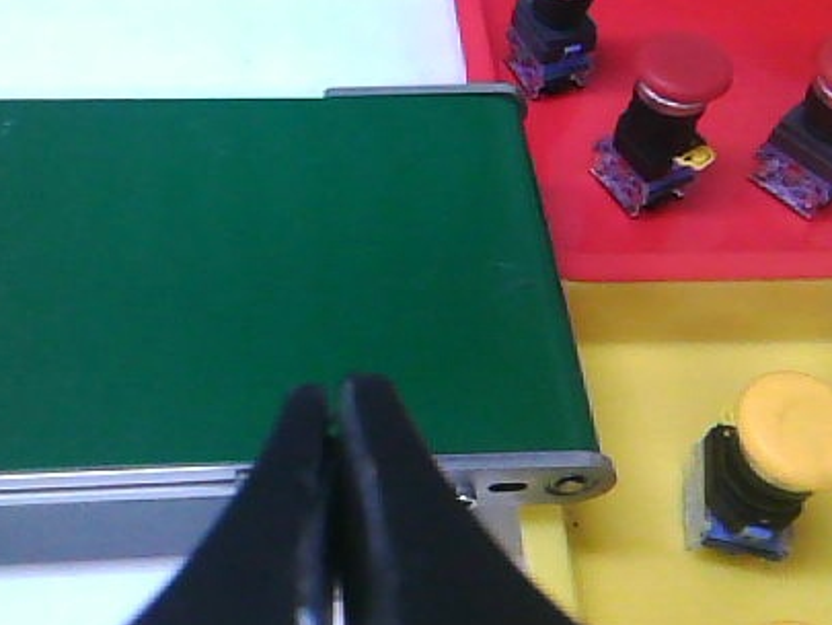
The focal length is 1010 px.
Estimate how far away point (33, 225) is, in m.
0.35
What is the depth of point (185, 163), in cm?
36.8
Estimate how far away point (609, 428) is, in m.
0.38
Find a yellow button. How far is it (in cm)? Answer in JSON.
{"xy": [802, 432], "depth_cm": 29.8}
